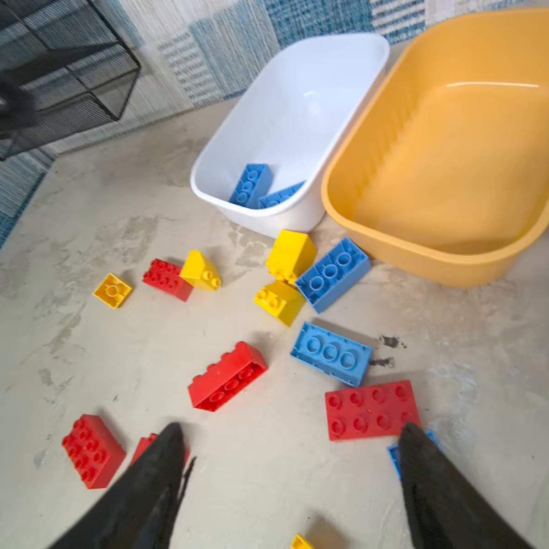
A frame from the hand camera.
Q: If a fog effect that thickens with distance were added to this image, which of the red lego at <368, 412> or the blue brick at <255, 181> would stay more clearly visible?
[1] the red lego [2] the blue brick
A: 1
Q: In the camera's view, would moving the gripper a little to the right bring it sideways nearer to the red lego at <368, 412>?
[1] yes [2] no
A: 1
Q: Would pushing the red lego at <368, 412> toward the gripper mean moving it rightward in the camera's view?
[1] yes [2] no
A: 2
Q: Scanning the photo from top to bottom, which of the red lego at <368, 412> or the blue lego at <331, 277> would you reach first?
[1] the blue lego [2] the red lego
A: 1
